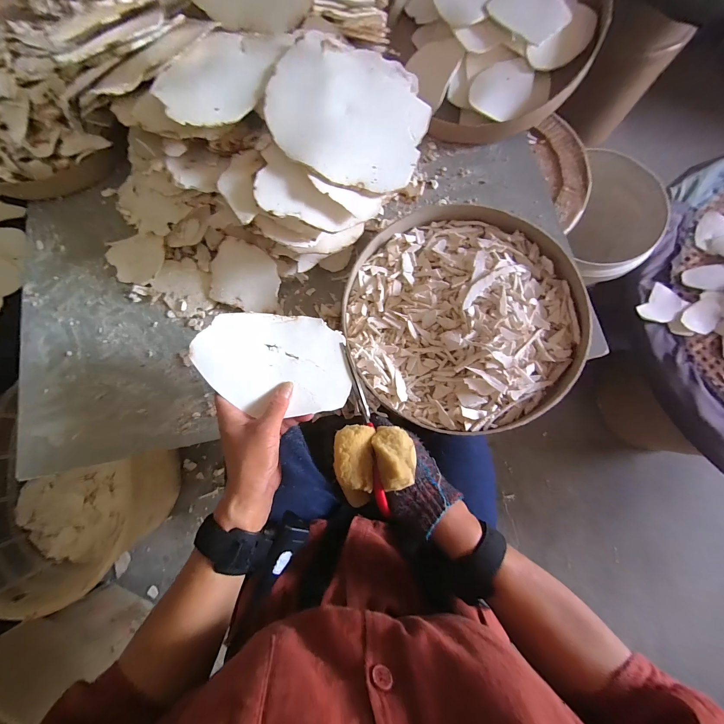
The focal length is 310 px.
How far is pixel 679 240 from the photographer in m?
0.68

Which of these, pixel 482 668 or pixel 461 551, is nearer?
pixel 482 668

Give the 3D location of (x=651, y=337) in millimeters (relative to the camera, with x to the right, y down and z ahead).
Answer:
(593, -51, 627)

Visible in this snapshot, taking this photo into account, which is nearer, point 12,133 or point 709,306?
point 12,133

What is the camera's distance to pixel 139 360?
1.440 ft

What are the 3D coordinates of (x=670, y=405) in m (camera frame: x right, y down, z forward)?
(0.628, 0.089, 0.624)

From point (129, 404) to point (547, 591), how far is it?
0.54 meters

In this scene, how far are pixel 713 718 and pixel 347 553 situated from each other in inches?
11.14

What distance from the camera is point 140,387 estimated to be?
434 mm

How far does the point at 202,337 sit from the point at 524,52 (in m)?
0.58

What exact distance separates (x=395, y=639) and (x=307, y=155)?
1.429 ft

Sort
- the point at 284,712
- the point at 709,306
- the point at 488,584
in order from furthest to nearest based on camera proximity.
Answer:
1. the point at 709,306
2. the point at 488,584
3. the point at 284,712

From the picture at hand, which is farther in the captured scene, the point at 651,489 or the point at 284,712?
the point at 651,489

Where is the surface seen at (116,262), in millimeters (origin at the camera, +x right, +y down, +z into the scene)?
(-376, -152, 470)

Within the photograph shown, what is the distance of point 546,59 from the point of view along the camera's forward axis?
0.43m

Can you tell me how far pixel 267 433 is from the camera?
0.971 ft

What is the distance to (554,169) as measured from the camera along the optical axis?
477mm

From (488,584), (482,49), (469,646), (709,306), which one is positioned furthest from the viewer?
(709,306)

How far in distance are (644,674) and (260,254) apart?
0.55m

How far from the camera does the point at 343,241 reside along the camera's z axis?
39.9cm

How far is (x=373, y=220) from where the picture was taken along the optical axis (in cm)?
47.2

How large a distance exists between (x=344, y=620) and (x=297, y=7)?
612 millimetres

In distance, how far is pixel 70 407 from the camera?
1.415ft
